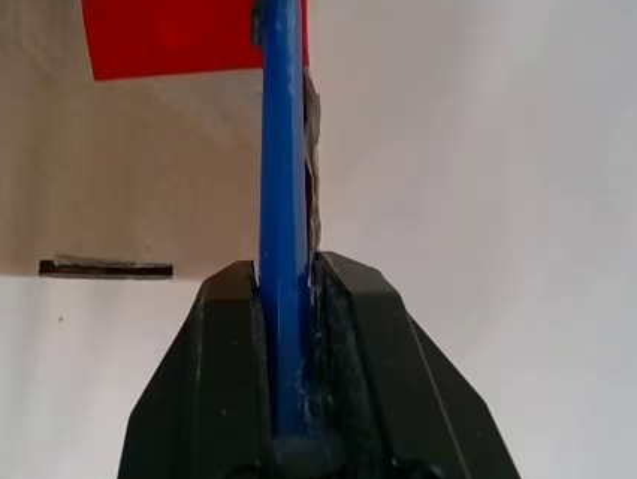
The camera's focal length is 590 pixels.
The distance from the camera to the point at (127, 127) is 14 centimeters.
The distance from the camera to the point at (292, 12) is 9 centimeters.
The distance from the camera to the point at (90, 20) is 14 centimeters.
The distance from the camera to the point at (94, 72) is 14 centimeters.
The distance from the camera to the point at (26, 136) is 14 centimeters.
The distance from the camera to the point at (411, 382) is 7 centimeters.
